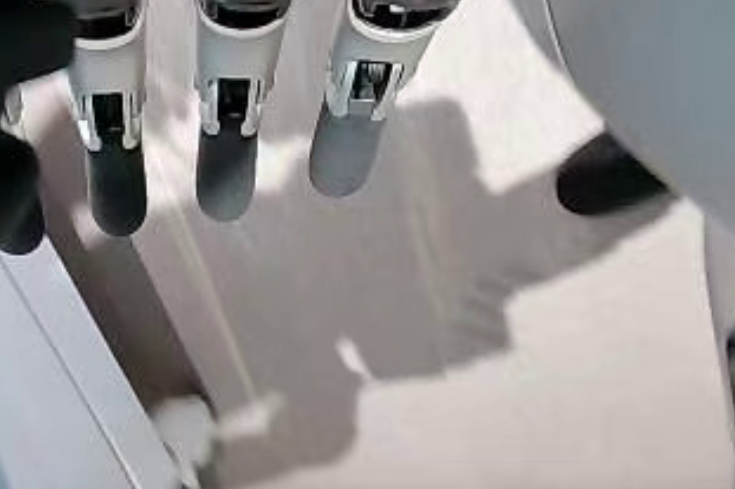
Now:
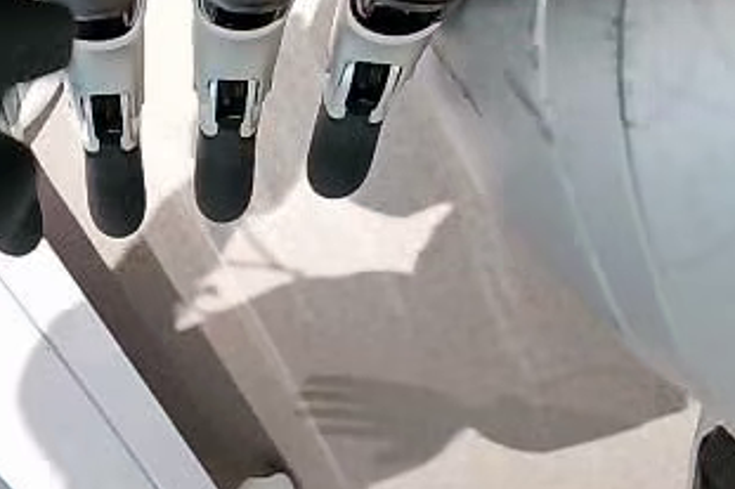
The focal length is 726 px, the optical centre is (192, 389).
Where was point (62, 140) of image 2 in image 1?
hidden
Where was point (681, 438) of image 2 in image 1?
[570, 383]
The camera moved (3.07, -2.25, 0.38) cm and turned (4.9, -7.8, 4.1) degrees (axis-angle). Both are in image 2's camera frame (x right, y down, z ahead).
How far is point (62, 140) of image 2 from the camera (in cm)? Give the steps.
Same point in image 1: hidden, so can't triangulate
Depth ≈ 77.4 cm
